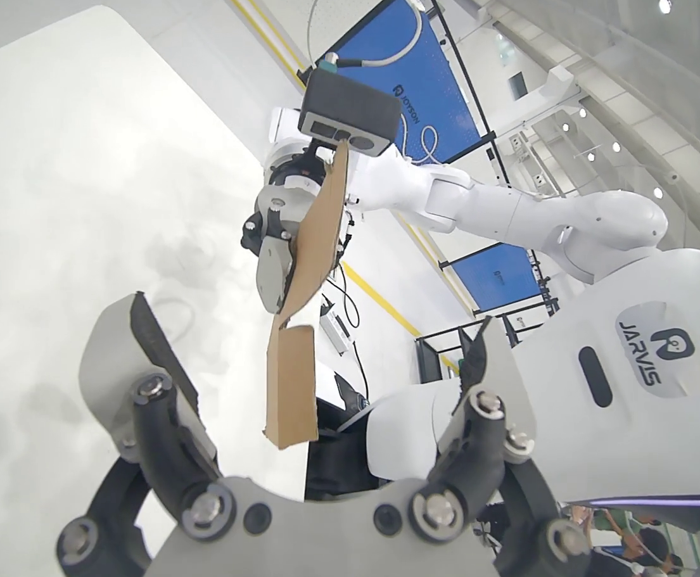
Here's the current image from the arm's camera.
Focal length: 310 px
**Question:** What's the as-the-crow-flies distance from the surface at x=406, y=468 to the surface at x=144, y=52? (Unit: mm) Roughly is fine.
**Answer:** My estimate is 847 millimetres.

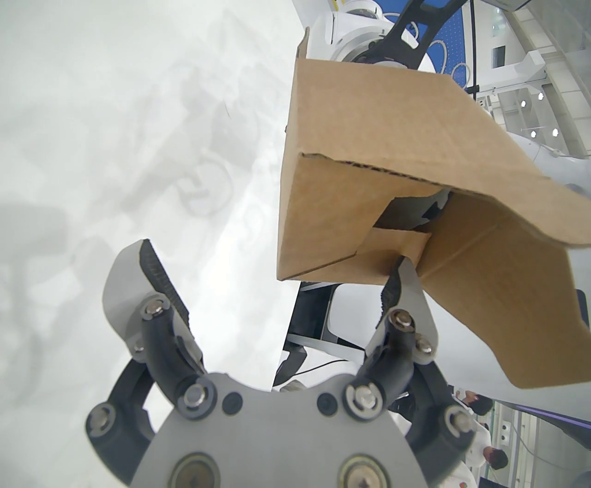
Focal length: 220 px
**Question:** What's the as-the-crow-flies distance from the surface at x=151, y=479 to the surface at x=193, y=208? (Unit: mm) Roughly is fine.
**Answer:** My estimate is 242 millimetres.

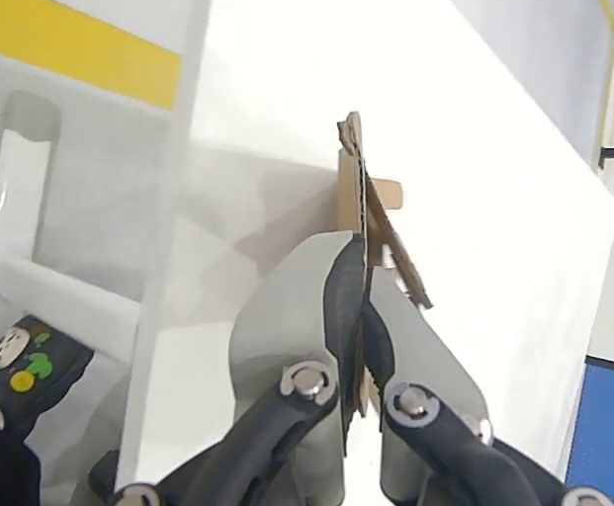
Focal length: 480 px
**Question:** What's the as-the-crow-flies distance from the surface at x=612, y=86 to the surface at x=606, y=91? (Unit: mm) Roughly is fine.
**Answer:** My estimate is 132 millimetres.

